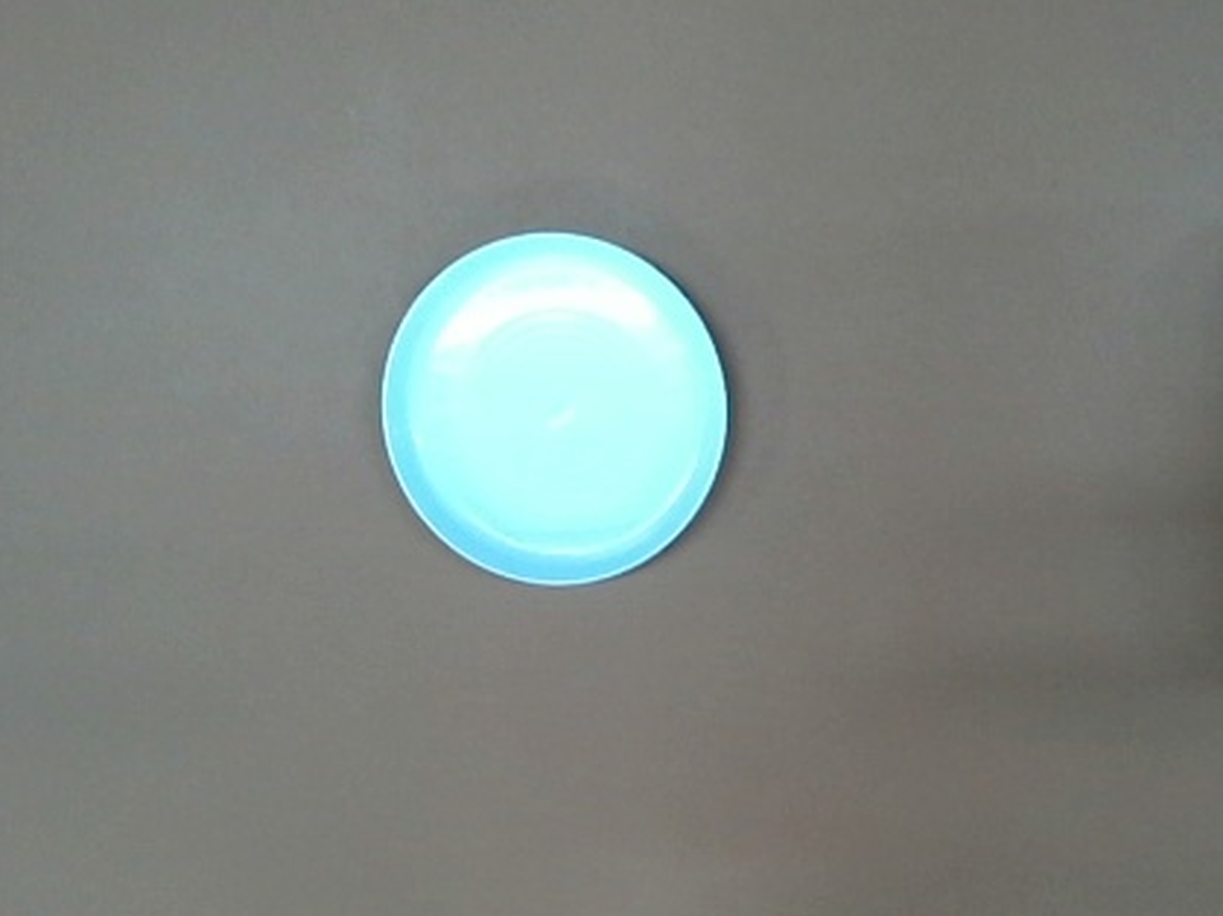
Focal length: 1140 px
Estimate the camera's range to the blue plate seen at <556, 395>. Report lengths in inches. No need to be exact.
24in
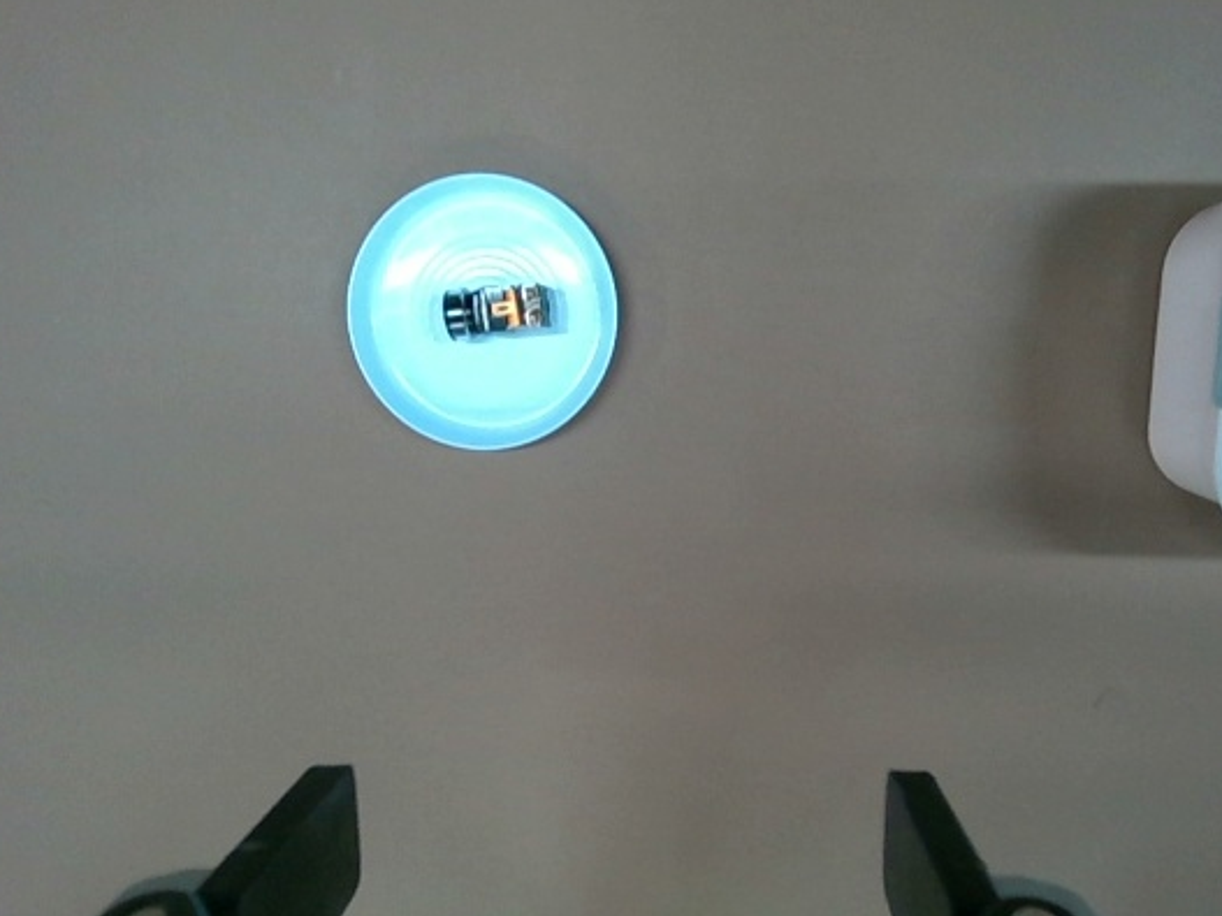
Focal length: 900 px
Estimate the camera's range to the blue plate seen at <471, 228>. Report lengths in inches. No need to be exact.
24in
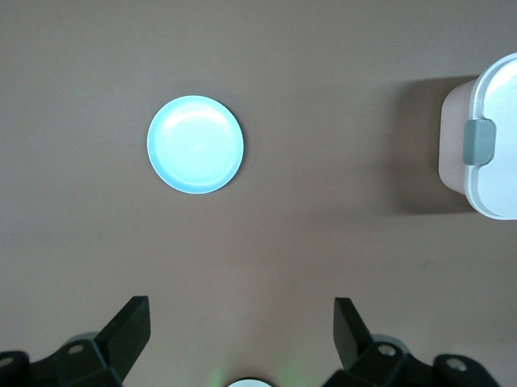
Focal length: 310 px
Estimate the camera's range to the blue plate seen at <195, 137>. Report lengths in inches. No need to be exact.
24in
